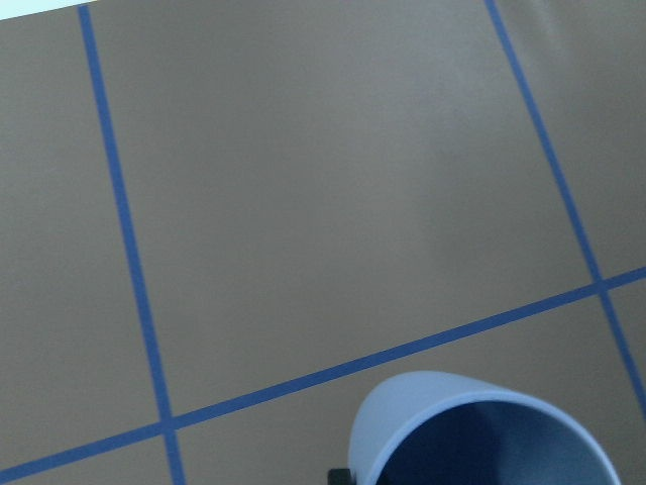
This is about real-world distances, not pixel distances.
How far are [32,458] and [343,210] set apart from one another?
0.321 m

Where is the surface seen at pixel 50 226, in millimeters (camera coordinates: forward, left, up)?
(400, 232, 16)

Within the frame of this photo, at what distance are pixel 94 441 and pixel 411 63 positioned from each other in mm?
438

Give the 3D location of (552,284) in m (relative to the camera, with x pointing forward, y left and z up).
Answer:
(0.431, -0.210, -0.036)

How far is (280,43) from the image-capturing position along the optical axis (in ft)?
1.486

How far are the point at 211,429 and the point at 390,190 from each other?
0.844 ft

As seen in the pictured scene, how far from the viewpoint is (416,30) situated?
470 mm

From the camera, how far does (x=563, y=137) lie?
1.512 feet

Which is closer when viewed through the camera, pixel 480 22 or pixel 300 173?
pixel 300 173

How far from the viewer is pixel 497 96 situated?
46.3cm

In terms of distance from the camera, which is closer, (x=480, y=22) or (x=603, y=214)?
(x=603, y=214)

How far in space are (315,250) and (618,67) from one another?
0.371 m

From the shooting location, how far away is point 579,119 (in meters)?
0.467

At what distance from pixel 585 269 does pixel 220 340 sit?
1.109ft

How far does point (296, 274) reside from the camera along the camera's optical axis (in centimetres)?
41.1

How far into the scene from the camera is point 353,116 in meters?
0.445

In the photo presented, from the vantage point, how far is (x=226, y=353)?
0.393 m

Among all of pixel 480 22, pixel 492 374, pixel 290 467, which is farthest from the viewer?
pixel 480 22

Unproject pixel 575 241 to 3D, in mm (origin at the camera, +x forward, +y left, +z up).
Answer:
(441, -237, 3)

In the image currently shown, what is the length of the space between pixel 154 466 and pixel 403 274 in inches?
10.16

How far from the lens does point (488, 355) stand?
1.352 feet

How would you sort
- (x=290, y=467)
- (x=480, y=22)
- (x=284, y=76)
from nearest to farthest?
(x=290, y=467) < (x=284, y=76) < (x=480, y=22)

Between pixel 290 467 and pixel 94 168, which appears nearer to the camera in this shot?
pixel 290 467
